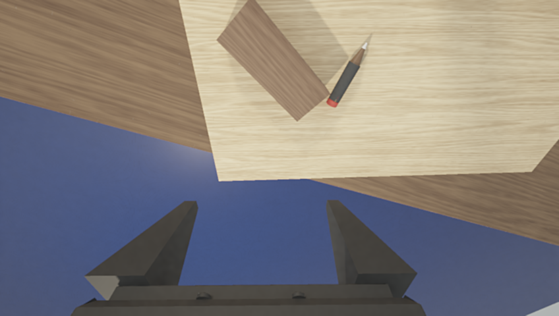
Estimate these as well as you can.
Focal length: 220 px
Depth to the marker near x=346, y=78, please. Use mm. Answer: 289 millimeters
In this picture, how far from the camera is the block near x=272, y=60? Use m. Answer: 0.257 meters
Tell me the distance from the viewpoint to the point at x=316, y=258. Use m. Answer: 2.119 meters
